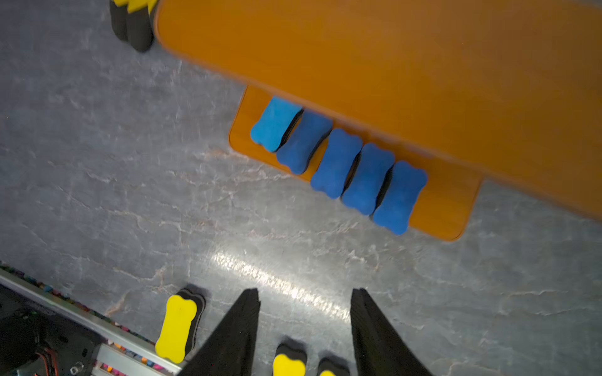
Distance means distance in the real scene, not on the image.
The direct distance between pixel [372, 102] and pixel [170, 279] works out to 12.1 inches.
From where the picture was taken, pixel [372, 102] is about 4.7 inches away.
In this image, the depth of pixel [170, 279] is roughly 10.8 inches.
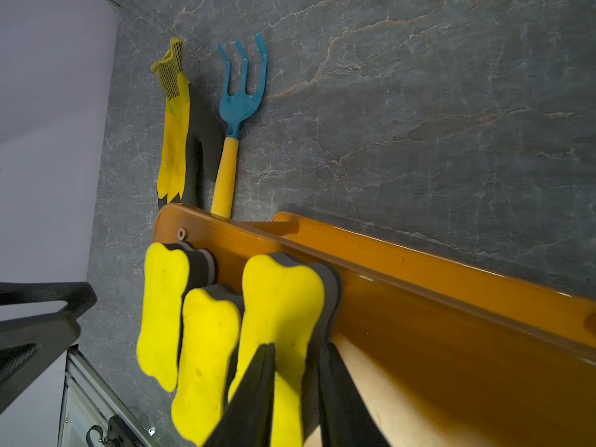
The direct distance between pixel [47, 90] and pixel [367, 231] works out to 23.5 inches.
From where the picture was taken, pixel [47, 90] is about 17.2 inches away.
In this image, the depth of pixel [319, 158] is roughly 10.7 inches.
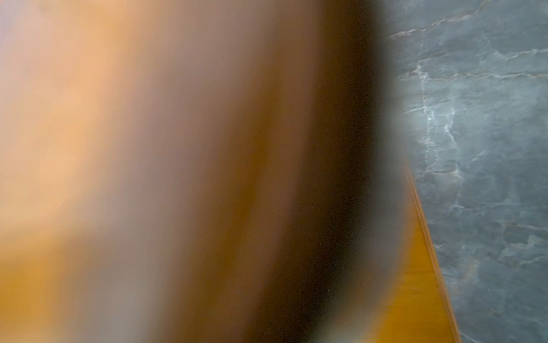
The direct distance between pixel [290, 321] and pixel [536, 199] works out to 4.5 inches.
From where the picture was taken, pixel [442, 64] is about 5.7 inches away.
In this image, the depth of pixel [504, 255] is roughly 4.5 inches.
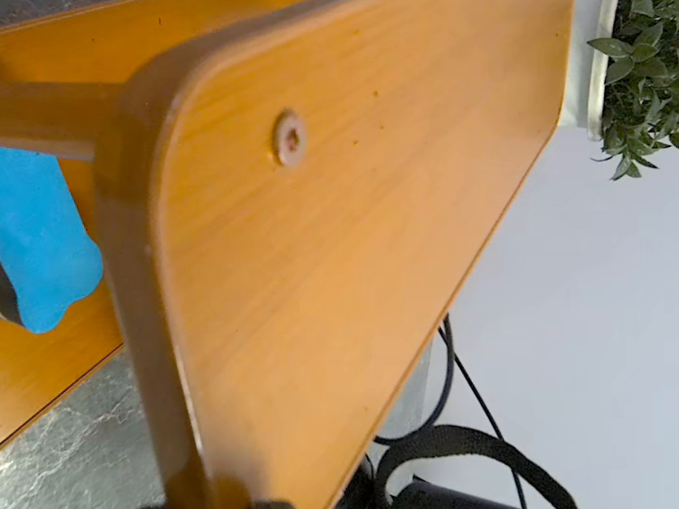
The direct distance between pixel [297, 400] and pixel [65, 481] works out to 7.3 inches.
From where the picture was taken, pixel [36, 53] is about 6.8 inches away.
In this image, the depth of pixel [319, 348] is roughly 4.2 inches.
